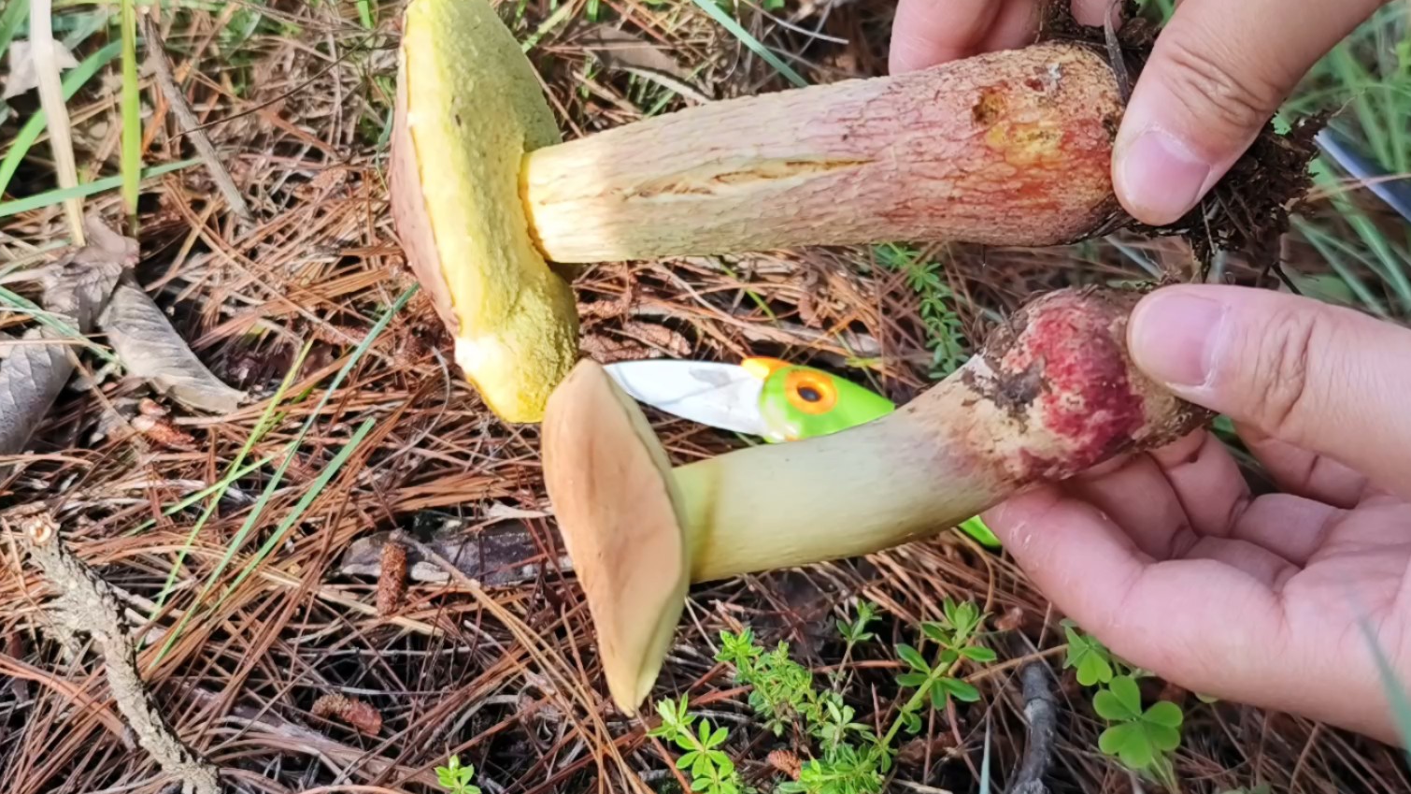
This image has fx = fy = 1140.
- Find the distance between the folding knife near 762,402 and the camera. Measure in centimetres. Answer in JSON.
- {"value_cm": 24.6}
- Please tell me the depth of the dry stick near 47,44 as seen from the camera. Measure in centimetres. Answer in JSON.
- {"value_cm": 25.4}
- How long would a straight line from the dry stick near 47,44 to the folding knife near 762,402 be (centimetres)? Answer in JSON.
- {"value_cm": 17.8}
